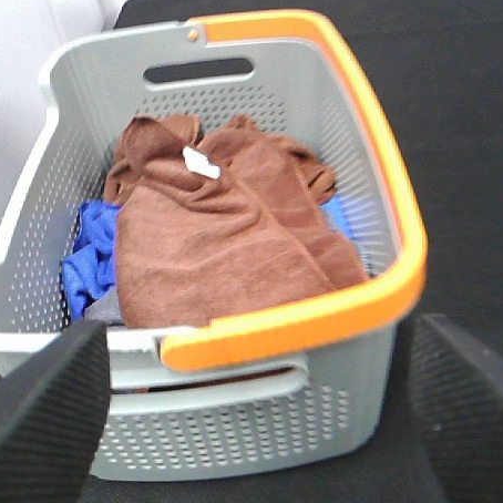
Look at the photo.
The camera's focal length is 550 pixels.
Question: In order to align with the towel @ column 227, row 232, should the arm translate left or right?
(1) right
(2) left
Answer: (2)

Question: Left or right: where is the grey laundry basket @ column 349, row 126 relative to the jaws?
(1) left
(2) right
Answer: (2)

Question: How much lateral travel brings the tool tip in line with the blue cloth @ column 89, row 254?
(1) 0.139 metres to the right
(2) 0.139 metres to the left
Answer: (2)

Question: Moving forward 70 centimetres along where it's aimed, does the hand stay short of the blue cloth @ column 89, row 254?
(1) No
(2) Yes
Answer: (1)

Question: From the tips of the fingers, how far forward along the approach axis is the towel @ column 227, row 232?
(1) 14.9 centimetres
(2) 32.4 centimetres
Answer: (2)

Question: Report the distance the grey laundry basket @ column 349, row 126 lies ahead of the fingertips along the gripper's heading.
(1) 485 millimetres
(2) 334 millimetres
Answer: (2)

